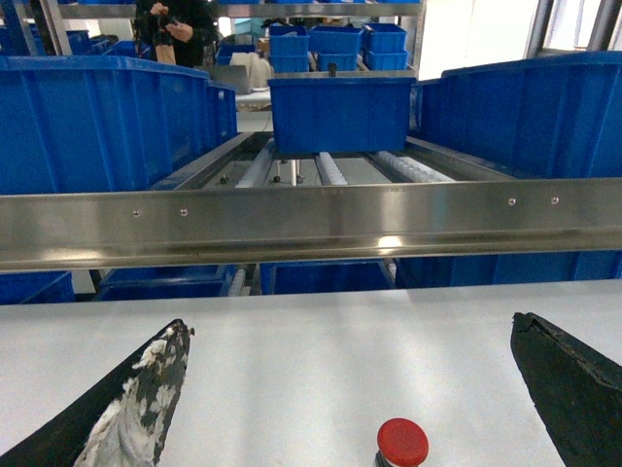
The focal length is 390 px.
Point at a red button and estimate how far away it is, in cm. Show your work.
Position in the image: (400, 443)
Edge pixels: (377, 442), (428, 442)
Span in the image = 428 - 377 = 51 px
Physical span ~ 3.8 cm
Distance = focal length * physical span / span in the image = 390 * 3.8 / 51 = 29.1 cm
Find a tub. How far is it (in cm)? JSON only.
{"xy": [106, 121], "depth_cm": 43.9}
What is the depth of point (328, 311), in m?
0.534
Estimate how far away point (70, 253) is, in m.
0.472
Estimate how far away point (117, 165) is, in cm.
45.9
